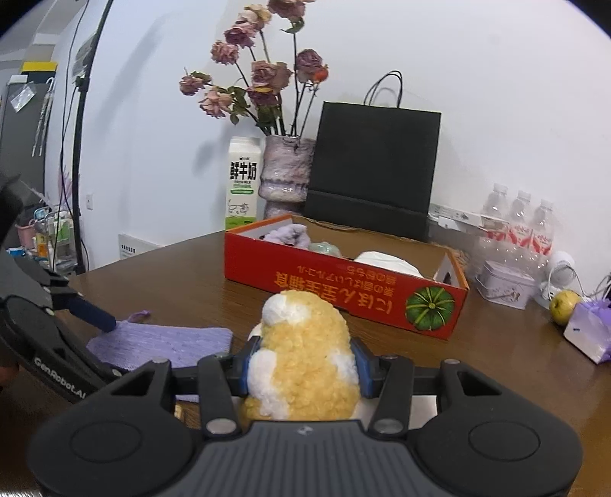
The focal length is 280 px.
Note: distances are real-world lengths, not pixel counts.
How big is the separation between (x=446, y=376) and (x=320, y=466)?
0.052m

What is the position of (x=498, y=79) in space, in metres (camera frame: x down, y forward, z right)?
(-0.452, 0.420, 0.442)

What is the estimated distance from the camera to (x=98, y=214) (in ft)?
3.880

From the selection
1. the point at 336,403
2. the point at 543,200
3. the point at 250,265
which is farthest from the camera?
the point at 543,200

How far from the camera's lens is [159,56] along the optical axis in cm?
76.9

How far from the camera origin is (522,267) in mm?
486

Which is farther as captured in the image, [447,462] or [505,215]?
[505,215]

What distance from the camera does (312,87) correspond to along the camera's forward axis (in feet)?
1.364

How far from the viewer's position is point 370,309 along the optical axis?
34.2 centimetres

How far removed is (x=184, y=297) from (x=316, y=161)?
0.389 meters

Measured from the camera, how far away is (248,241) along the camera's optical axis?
0.375 meters

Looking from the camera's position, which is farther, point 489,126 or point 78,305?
point 489,126

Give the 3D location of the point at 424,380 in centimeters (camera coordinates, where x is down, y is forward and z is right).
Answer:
(3.5, 8.6, 4.0)

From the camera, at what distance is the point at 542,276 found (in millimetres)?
474

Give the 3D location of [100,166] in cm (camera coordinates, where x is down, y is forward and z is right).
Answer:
(-55.7, 108.2, -104.9)

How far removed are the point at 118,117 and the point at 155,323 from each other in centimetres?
124.2

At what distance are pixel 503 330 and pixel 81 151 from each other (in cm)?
197.9

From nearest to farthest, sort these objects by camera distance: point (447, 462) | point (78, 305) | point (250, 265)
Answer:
1. point (447, 462)
2. point (78, 305)
3. point (250, 265)

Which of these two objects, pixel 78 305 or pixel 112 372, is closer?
pixel 112 372

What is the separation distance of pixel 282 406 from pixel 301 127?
707mm

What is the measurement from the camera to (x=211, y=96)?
47.9 cm

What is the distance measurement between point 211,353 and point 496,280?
0.489 m

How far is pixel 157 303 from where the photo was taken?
0.320 m
